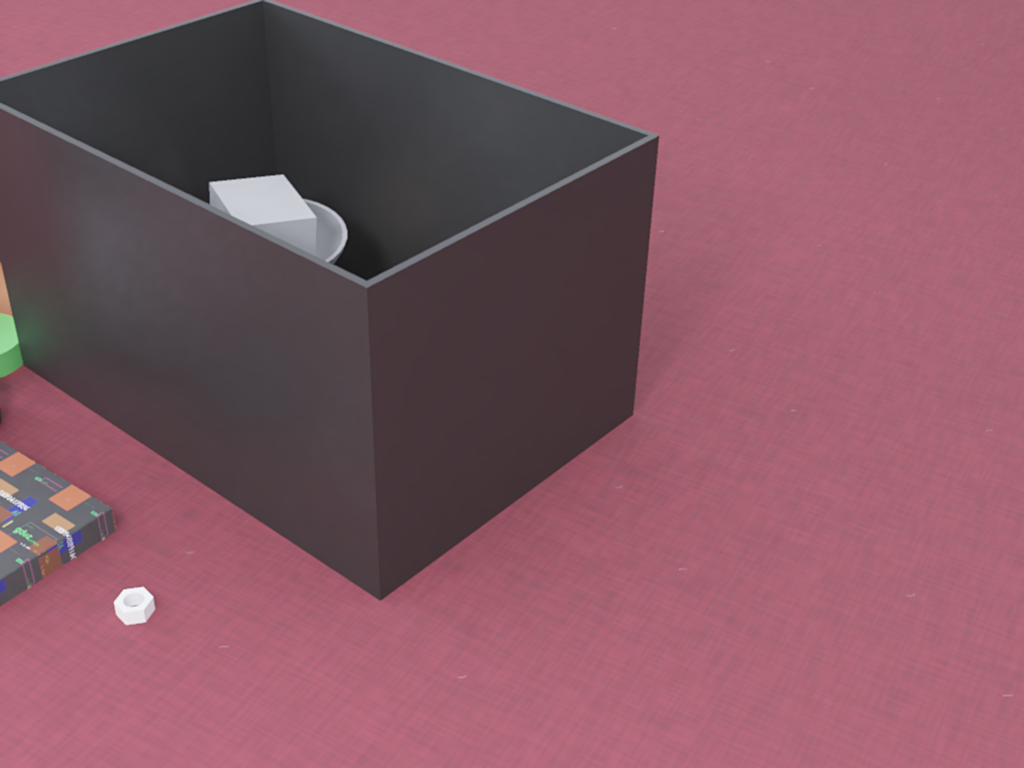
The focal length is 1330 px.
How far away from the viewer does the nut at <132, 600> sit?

From the lens, the nut at <132, 600> is about 0.798 m away.

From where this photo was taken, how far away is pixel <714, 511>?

The range from the camera to pixel <714, 511> is 0.886 m.

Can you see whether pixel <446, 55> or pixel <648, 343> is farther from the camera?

Depth comparison of pixel <446, 55> and pixel <648, 343>: the farther is pixel <446, 55>.

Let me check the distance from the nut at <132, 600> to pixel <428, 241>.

Pixel <428, 241> lies at a distance from the nut at <132, 600> of about 0.374 m.

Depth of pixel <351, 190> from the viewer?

From where the picture was taken, pixel <351, 190> is about 1.070 m away.

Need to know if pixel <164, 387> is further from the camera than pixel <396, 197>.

No

